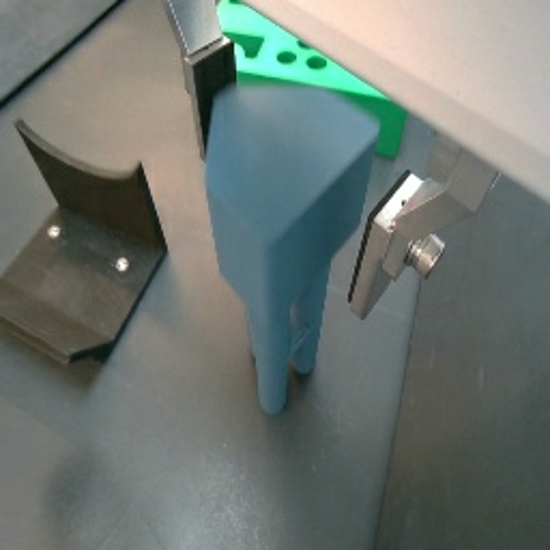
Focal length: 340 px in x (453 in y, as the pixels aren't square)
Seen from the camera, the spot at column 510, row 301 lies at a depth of 199 millimetres.
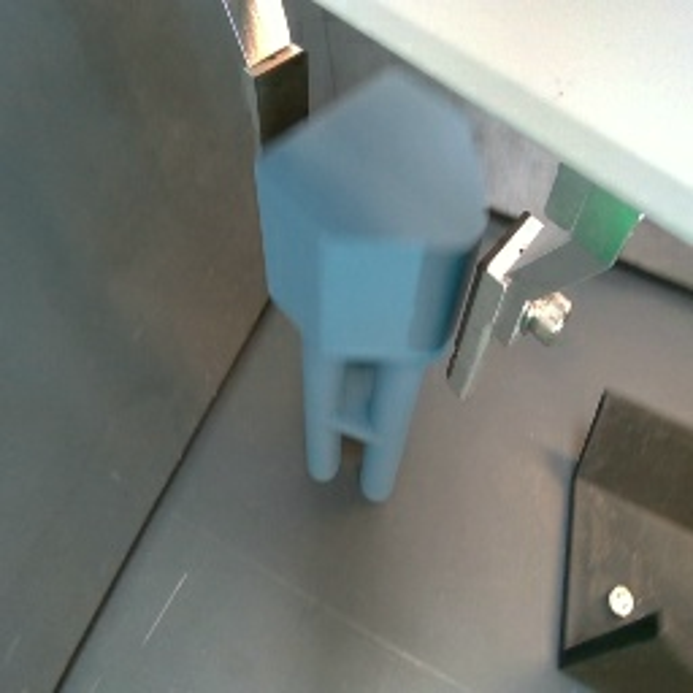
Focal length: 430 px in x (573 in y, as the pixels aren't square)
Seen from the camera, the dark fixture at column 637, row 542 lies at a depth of 223 millimetres.
